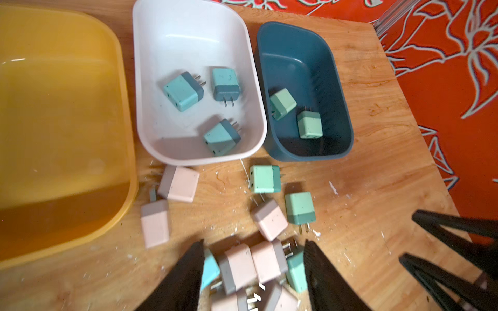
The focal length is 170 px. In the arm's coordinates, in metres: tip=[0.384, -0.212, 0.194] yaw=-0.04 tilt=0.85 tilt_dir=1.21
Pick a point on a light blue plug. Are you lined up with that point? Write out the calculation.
Light blue plug: pixel (211, 269)
Spot straight below the gripper: (210, 227)
Gap right in the image ~ 0.000 m
Gap up in the image ~ -0.041 m
Image right, in the arm's axes = (cos(yaw), sin(yaw)) = (cos(-0.04), sin(-0.04)) = (0.999, -0.040)
Image up, in the arm's axes = (-sin(yaw), cos(yaw)) = (0.040, 0.999)
Move = gap right * image right + gap up * image up = 0.000 * (0.999, -0.040) + (-0.041) * (0.040, 0.999) = (-0.002, -0.041) m
Target = tip + move = (0.384, -0.212) + (-0.002, -0.041) = (0.382, -0.253) m
Length of the move = sqrt((-0.002)**2 + (-0.041)**2) = 0.041 m
Lined up (within 0.02 m)? 0.041 >= 0.02, so no
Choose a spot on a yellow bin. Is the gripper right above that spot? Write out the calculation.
Yellow bin: pixel (68, 171)
Spot straight below the gripper: (210, 227)
Gap right in the image ~ -0.178 m
Gap up in the image ~ 0.065 m
Image right, in the arm's axes = (cos(yaw), sin(yaw)) = (cos(-0.04), sin(-0.04)) = (0.999, -0.040)
Image up, in the arm's axes = (-sin(yaw), cos(yaw)) = (0.040, 0.999)
Move = gap right * image right + gap up * image up = -0.178 * (0.999, -0.040) + 0.065 * (0.040, 0.999) = (-0.175, 0.072) m
Target = tip + move = (0.384, -0.212) + (-0.175, 0.072) = (0.209, -0.140) m
Length of the move = sqrt((-0.175)**2 + 0.072**2) = 0.189 m
Lined up (within 0.02 m)? 0.189 >= 0.02, so no
